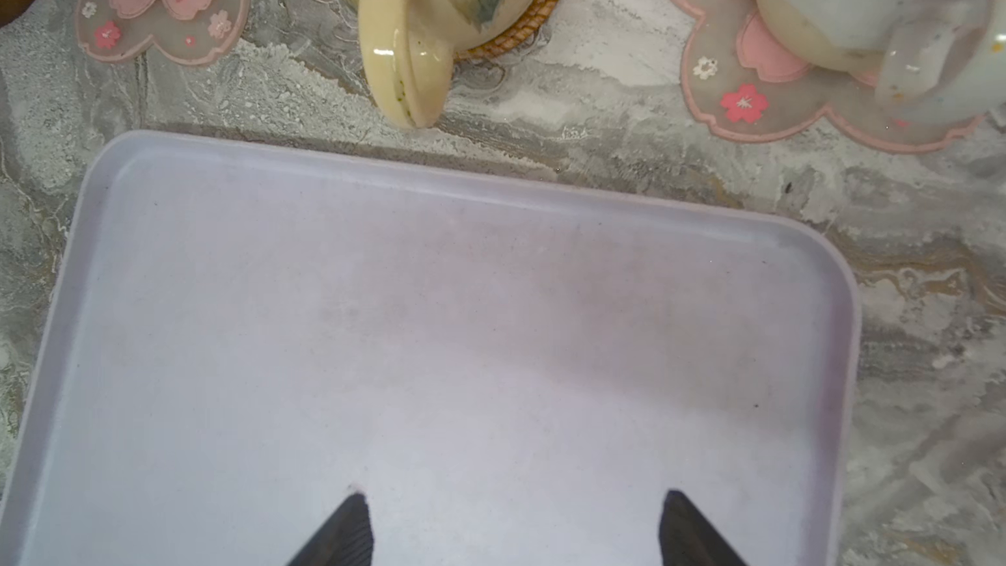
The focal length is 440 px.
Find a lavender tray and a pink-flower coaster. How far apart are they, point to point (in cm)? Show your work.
Lavender tray: pixel (425, 328), depth ≈ 20.8 cm
Pink-flower coaster: pixel (174, 2), depth ≈ 25.9 cm
Gap across the image ≈ 23.5 cm
Depth gap = 25.9 - 20.8 = 5.1 cm
Distance = sqrt(gap across the image^2 + depth gap^2) = sqrt(23.5^2 + 5.1^2) = 24.0 cm
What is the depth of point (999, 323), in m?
0.170
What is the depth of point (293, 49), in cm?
24.3
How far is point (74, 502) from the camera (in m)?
0.232
